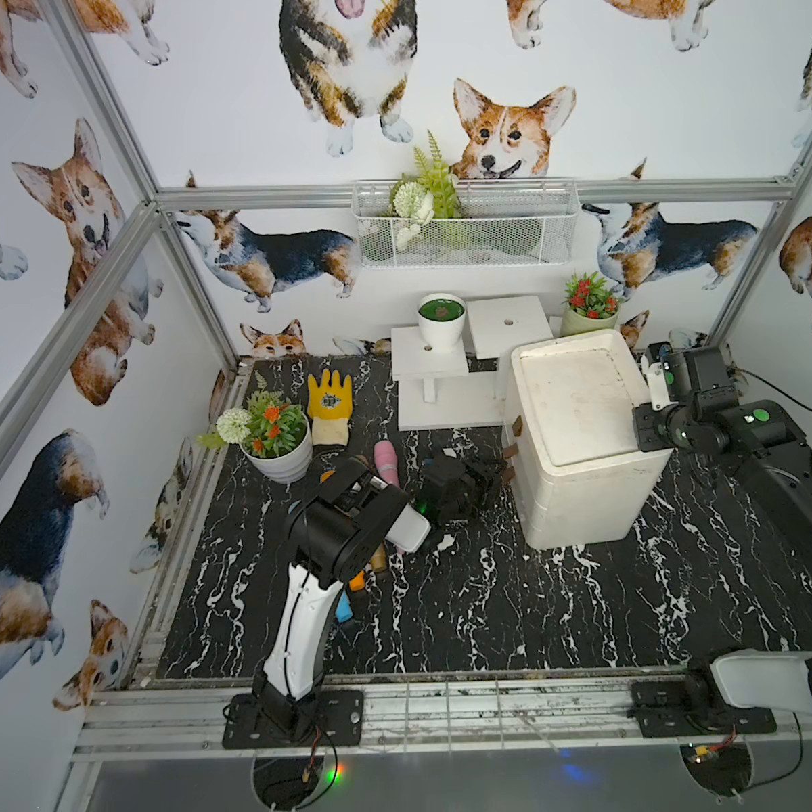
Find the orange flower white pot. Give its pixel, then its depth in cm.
(272, 435), 91.7 cm
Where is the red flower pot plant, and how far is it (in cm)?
(592, 305), 94.7 cm
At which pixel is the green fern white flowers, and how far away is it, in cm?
(424, 206), 82.1 cm
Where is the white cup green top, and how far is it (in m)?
(442, 316), 0.982 m
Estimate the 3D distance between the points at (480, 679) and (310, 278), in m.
0.847
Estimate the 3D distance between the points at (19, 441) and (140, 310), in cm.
37.4
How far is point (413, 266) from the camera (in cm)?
92.5
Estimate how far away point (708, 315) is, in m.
1.195
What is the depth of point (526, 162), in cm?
92.8
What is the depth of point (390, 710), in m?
0.764
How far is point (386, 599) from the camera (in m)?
0.872
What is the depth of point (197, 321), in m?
1.127
